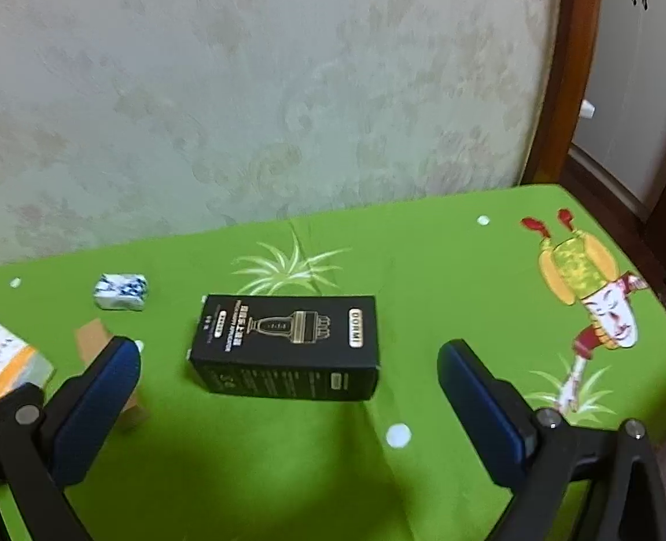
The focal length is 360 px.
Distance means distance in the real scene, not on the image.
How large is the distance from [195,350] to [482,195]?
26.2 centimetres

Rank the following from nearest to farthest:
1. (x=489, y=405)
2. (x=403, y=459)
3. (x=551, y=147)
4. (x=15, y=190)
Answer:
(x=489, y=405) → (x=403, y=459) → (x=15, y=190) → (x=551, y=147)

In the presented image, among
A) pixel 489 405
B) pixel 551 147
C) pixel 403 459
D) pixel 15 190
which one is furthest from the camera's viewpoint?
pixel 551 147

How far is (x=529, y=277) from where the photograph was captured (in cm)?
22.8

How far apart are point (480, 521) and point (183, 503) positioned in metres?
0.14

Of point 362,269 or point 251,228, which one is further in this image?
point 251,228

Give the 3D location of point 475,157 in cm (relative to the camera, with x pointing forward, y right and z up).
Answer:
(28.6, 12.8, 9.6)

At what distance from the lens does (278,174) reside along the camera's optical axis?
0.25 meters

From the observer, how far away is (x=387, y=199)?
29.3 cm

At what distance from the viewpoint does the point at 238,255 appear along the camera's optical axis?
0.780ft

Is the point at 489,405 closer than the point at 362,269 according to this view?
Yes

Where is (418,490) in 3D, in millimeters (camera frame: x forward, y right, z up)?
(138, 42, -101)

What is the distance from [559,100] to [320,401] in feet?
1.03

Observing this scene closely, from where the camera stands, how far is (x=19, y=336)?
17.6 cm

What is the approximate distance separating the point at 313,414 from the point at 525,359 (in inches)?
4.93

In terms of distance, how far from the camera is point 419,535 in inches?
4.86

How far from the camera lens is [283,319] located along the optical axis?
0.16m

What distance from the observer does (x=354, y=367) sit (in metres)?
0.14

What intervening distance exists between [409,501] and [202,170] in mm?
235

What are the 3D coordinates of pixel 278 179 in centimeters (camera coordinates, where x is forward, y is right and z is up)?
(25.3, -3.9, 6.6)

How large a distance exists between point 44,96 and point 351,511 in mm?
288

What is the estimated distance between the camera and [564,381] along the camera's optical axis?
173 mm

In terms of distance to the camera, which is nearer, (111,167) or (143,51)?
(143,51)
